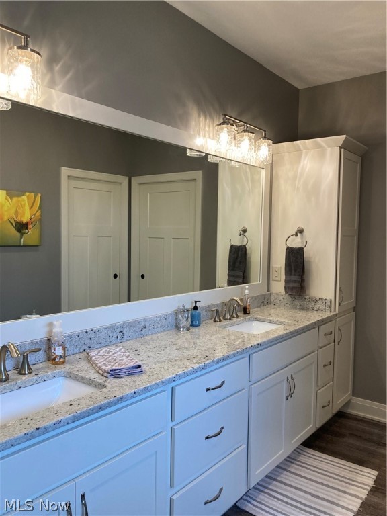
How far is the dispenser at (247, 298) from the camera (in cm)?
300.4
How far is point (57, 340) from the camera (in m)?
1.77
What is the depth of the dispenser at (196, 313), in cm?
257.6
